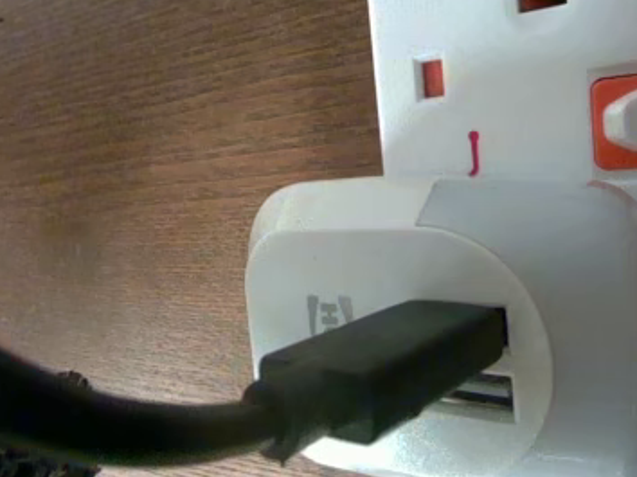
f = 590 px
Aligning the claw with the white plug adapter at pixel (x=538, y=249) in the gripper's own frame takes 2.1 centimetres to the right and 3.3 centimetres up.
